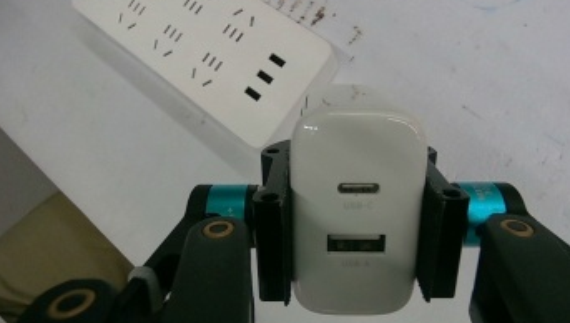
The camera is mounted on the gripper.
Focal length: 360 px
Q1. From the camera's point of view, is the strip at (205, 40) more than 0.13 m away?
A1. yes

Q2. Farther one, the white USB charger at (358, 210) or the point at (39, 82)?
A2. the point at (39, 82)

